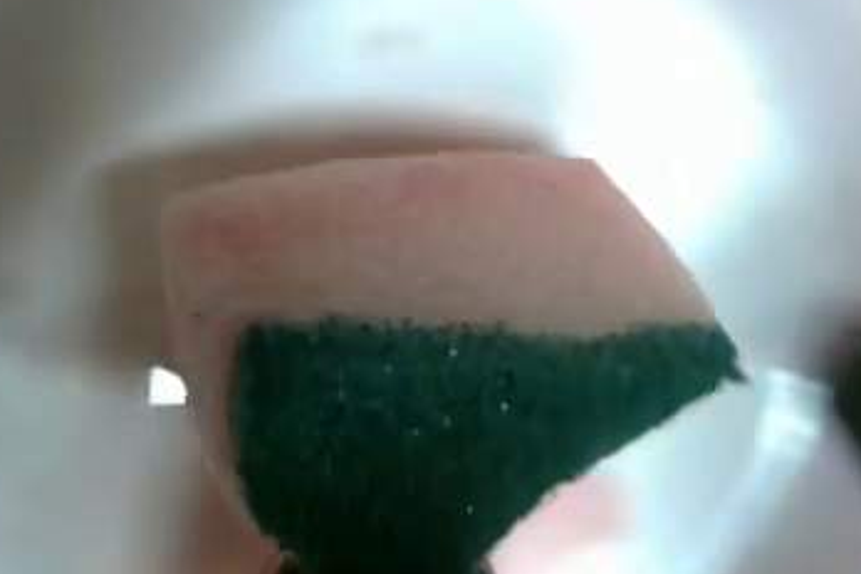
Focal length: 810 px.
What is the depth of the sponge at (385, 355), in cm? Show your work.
Actual span ≈ 5.1 cm
Edge pixels: (163, 250), (599, 457)
Span in the image = sqrt((599 - 163)^2 + (457 - 250)^2) = 483 px
Distance = focal length * actual span / span in the image = 810 * 5.1 / 483 = 8.6 cm
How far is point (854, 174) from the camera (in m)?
0.113
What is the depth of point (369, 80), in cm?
9.1
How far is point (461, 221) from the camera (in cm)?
9.0
